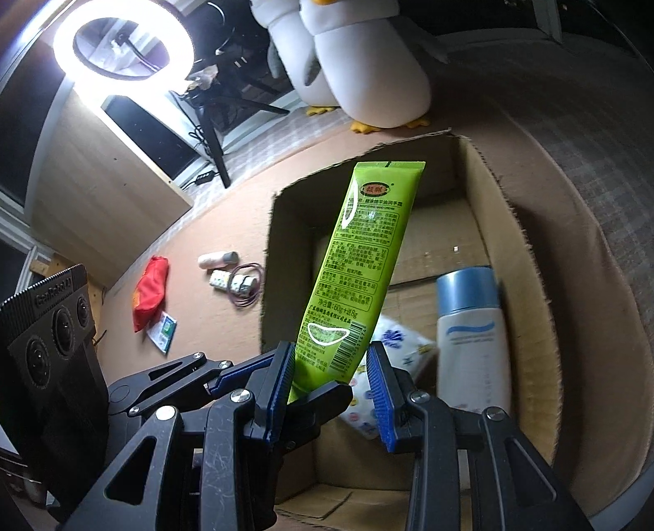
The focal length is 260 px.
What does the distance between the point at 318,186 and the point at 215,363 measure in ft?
0.53

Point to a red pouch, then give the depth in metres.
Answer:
(150,289), 0.357 metres

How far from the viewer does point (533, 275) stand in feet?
0.33

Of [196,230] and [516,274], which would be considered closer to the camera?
[516,274]

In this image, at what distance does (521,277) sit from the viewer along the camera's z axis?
11.6 cm

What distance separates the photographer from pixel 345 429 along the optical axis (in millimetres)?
165

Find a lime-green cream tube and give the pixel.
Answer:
(361, 260)

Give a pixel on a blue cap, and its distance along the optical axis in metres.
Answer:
[468,291], 0.143 metres

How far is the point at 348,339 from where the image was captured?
113 mm

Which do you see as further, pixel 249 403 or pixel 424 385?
pixel 424 385

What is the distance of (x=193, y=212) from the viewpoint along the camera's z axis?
459 mm

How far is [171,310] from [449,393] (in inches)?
15.80

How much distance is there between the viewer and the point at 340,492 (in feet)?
0.45

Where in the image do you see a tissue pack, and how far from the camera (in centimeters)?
(394, 347), 15.1 centimeters

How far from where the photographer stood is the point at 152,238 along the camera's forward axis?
519 mm

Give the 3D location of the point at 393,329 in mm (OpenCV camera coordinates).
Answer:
(43, 41, 158)

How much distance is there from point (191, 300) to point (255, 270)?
0.14 meters

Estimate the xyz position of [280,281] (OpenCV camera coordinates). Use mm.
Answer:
(-37, 12, 198)

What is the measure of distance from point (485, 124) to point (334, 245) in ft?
0.82

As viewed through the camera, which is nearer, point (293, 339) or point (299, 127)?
point (293, 339)

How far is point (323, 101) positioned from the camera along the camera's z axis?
351 mm

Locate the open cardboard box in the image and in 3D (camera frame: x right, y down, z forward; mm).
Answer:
(506, 210), at (106, -34, 122)
